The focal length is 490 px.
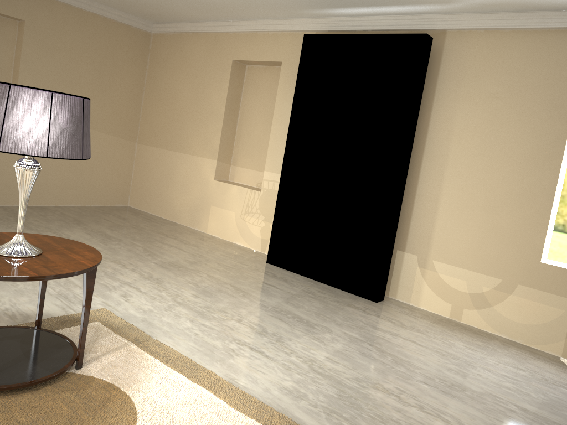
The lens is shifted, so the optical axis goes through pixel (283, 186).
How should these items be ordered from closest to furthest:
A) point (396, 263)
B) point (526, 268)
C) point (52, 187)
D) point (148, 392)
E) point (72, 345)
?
point (148, 392)
point (72, 345)
point (526, 268)
point (396, 263)
point (52, 187)

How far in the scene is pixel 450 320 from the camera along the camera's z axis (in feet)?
12.4

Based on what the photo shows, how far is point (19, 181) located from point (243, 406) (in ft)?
4.32

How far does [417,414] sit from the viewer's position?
228 centimetres

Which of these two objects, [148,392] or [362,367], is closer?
[148,392]

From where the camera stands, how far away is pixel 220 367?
2.42 meters

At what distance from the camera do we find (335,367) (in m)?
2.63

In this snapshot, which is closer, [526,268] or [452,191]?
[526,268]

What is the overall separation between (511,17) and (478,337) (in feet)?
7.66

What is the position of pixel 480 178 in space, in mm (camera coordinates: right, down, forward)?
(1501, -59, 3729)

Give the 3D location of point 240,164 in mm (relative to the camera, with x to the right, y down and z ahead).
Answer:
(-492, -251, 5555)

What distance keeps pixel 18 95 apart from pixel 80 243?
2.66ft

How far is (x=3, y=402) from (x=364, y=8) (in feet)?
12.0

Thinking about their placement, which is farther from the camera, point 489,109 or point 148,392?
point 489,109

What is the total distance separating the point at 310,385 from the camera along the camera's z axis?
2383 millimetres

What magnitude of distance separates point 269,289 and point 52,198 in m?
3.16

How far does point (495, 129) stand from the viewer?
12.1 ft

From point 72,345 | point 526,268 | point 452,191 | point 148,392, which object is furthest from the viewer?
point 452,191

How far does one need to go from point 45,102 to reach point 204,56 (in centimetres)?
397

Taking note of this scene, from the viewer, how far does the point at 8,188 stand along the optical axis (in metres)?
5.20

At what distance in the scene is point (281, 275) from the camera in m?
4.27

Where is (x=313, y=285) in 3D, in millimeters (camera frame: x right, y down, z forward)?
(254, 838, 4123)

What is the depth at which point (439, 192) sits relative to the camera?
392 cm
